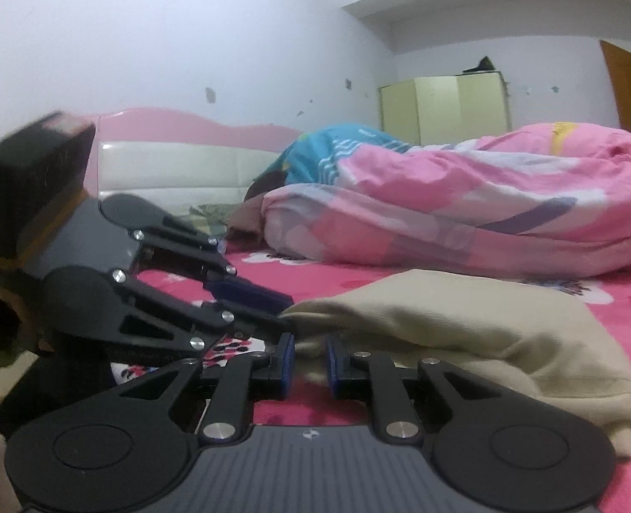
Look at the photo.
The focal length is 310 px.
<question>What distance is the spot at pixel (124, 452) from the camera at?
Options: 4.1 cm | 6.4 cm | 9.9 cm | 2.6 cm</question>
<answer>4.1 cm</answer>
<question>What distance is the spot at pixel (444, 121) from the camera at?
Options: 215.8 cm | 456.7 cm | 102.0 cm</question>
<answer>215.8 cm</answer>
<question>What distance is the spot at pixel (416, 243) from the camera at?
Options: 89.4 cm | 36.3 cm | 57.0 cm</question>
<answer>57.0 cm</answer>
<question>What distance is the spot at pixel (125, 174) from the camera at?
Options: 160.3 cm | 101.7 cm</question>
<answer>101.7 cm</answer>
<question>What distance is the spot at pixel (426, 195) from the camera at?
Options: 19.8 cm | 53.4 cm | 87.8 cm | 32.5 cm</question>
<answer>53.4 cm</answer>
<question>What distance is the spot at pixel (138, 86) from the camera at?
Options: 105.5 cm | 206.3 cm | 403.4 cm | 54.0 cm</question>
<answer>105.5 cm</answer>
